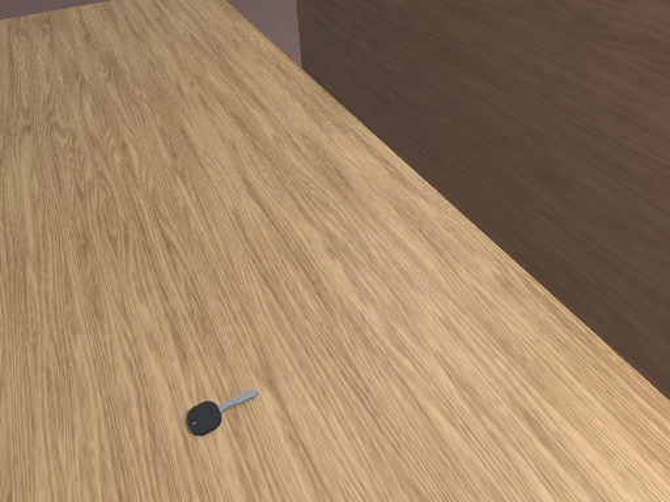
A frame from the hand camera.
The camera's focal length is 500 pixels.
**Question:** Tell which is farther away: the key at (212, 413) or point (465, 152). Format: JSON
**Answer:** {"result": "point (465, 152)"}

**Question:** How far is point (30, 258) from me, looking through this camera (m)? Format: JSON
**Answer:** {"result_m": 0.493}

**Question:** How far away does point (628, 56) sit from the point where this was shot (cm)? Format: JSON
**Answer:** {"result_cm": 53.1}

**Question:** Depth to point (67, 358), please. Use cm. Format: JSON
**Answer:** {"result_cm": 40.4}

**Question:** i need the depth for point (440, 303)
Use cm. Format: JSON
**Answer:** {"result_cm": 43.2}

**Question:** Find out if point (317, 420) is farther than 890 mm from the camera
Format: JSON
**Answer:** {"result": false}

